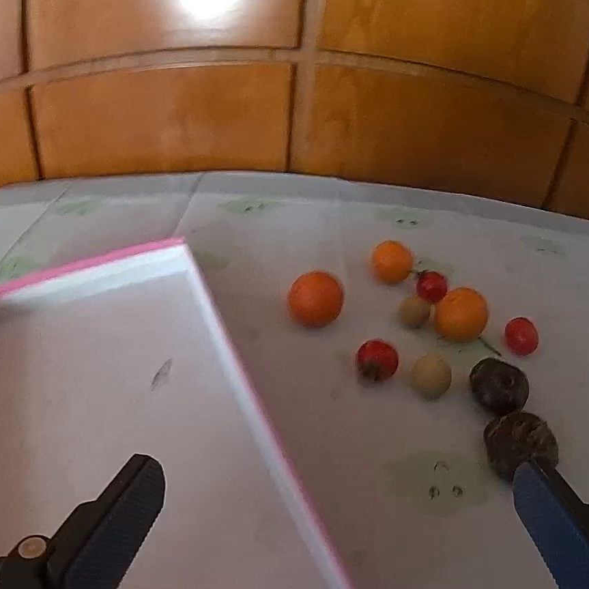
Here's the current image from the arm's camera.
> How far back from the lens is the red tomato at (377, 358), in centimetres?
26.5
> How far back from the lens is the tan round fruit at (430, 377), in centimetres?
26.3
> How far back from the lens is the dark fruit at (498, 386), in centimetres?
25.3
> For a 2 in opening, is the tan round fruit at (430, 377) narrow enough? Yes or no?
yes
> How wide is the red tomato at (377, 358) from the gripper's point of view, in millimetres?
28
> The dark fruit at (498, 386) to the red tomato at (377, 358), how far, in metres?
0.081
